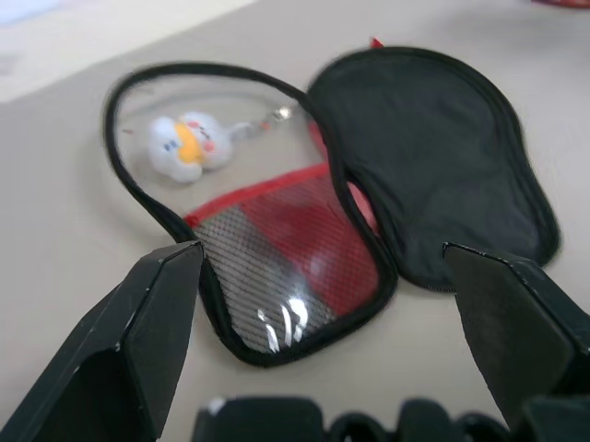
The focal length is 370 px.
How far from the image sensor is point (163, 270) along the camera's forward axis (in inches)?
2.94

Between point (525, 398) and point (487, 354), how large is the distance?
14mm

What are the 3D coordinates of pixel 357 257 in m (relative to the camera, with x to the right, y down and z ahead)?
(0.040, 0.023, 0.238)

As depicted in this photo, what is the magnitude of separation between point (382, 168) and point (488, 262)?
20.0 centimetres

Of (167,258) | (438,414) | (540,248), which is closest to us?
(438,414)

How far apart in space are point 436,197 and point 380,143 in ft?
0.207

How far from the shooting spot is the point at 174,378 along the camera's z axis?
0.255ft

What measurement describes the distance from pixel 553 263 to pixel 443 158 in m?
0.107

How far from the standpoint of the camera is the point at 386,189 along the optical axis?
0.265 m

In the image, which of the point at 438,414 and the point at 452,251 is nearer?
the point at 438,414

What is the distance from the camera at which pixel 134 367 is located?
61mm

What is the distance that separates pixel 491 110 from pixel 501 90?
1.80 inches

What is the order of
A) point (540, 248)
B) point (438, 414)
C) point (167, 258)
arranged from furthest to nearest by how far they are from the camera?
point (540, 248) → point (167, 258) → point (438, 414)

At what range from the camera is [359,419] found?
0.061m

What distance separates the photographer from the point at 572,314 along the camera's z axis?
2.52 inches

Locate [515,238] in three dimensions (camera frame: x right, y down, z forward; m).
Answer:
(0.153, 0.011, 0.251)

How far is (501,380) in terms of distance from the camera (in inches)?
3.00

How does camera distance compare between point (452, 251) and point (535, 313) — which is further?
point (452, 251)

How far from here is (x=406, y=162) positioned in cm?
28.3

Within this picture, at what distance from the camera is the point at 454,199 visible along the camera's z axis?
268mm

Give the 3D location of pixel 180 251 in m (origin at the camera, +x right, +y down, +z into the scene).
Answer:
(-0.028, 0.007, 0.089)

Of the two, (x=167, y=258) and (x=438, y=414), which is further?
(x=167, y=258)

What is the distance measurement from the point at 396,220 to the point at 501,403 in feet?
0.594
